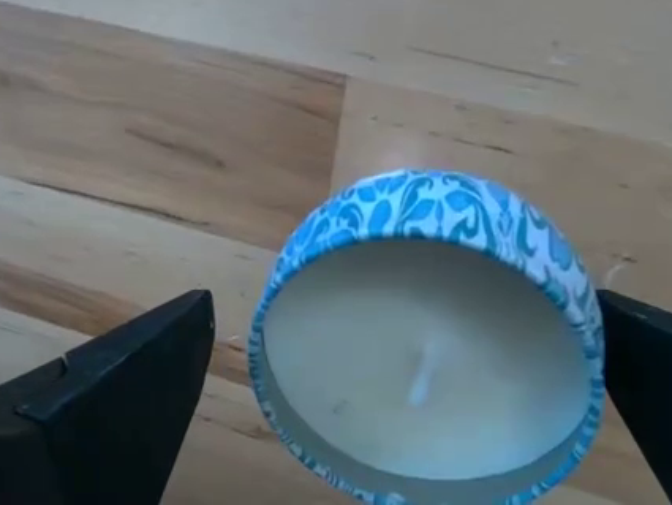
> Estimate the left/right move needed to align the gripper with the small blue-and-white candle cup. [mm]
right 10 mm
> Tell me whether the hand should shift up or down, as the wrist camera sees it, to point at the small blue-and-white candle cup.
down
